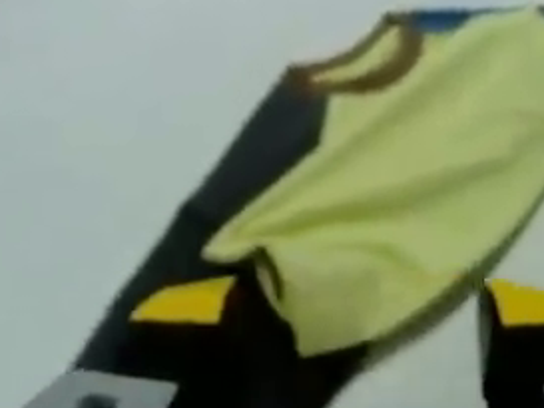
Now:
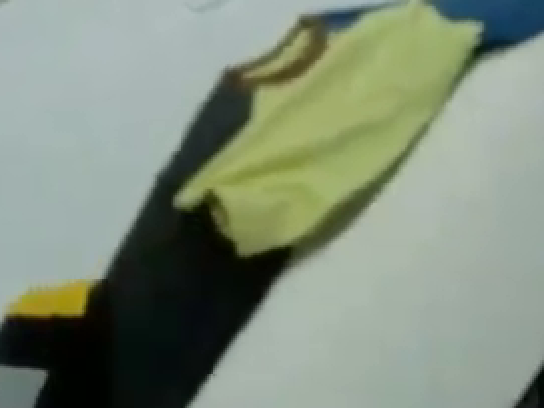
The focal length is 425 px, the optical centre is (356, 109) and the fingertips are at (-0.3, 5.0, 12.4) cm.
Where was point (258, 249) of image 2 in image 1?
[330, 344]
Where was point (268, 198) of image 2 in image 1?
[343, 262]
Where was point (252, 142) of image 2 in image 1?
[321, 172]
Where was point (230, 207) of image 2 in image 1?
[286, 273]
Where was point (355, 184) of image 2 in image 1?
[471, 252]
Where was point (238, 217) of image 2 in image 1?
[298, 291]
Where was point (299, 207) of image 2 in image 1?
[391, 282]
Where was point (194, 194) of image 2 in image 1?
[234, 245]
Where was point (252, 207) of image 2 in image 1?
[319, 277]
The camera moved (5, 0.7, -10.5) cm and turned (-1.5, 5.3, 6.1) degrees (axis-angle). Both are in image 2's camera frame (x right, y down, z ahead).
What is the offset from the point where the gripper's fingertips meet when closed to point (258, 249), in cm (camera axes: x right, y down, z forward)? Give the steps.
Match in image 1: (330, 344)
Lens distortion: too large to triangulate
Depth by eye ≈ 27.2 cm
Right of the camera ≈ -6.6 cm
Down from the camera ≈ 9.5 cm
Offset = (right, down, depth) - fingertips = (-6.6, 9.5, 27.2) - (-0.3, 5.0, 12.4) = (-6.3, 4.5, 14.8) cm
Between the fingers? no
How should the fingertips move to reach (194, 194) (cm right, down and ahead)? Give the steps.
Match in image 1: (234, 245)
Lens distortion: significant, but it mostly cancels in the depth
Without the rotation = (234, 245) rotated by (1.5, -5.3, -6.1) degrees = (207, 251)
Shift in y = 251 - 194 = 57 px
Pixels from centre = 251 - 109 = 142 px
Depth = (focal length * move down - pixels from centre * move ahead) / shift = (425 * 0.7 - 142 * (-10.5)) / 57 = (297.5 - (-1491)) / 57 = 1788.5 / 57 = 31.4 cm
Right of the camera ≈ -12.8 cm
Down from the camera ≈ 6.7 cm
Offset = (right, down, depth) - fingertips = (-12.8, 6.7, 31.4) - (-0.3, 5.0, 12.4) = (-12.5, 1.7, 19.0) cm
Between the fingers? no
